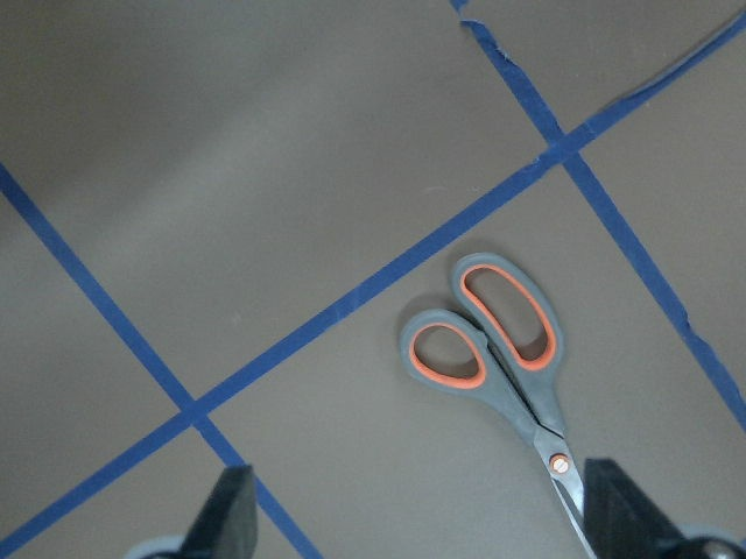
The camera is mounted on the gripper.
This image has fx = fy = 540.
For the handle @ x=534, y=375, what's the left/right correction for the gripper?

6.8 cm right.

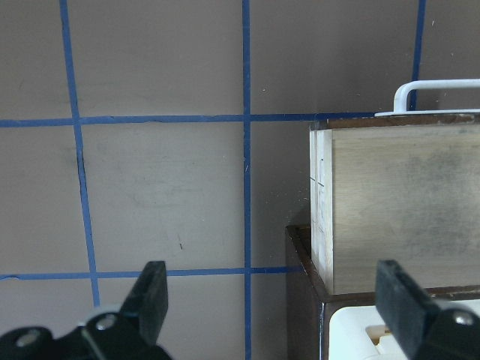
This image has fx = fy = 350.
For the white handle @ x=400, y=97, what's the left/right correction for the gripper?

13.9 cm right.

